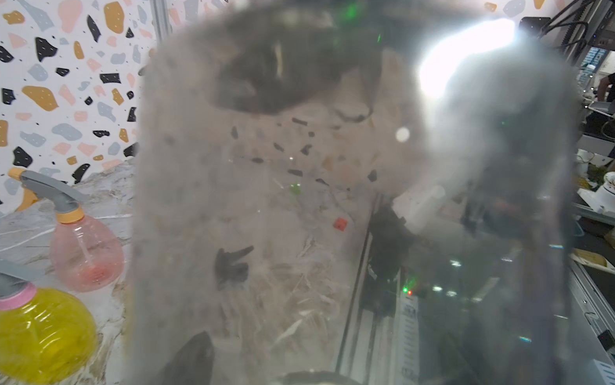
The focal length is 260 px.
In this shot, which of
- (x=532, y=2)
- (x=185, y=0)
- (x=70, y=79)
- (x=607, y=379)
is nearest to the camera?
(x=607, y=379)

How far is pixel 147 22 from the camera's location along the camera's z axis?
79.2 cm

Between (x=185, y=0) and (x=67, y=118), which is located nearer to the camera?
(x=67, y=118)

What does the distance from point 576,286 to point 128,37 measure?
1.34 meters

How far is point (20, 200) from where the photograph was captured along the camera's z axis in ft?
2.04

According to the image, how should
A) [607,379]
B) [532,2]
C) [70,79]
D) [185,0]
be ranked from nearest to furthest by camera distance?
[607,379], [532,2], [70,79], [185,0]

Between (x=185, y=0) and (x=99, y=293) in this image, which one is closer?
(x=99, y=293)

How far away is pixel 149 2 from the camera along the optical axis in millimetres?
782

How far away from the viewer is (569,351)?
483mm

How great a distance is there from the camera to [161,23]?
2.686 feet

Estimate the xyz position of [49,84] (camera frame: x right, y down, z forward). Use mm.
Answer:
(-558, -221, 624)

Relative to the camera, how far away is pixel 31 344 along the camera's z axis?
1.062ft

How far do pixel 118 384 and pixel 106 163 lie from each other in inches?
23.91

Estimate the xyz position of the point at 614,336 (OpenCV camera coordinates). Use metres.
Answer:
(0.651, 0.284, 0.498)

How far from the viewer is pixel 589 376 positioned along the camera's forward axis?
44.9cm

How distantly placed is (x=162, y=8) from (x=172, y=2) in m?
0.04

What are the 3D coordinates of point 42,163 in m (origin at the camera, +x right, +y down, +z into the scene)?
(-0.598, -0.062, 0.648)

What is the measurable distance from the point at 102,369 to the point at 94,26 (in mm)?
703

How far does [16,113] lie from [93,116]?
14.7 centimetres

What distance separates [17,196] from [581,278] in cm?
139.4

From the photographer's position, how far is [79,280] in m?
0.45

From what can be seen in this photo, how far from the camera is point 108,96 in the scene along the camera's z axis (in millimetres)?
745

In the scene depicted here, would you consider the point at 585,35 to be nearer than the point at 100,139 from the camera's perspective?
Yes
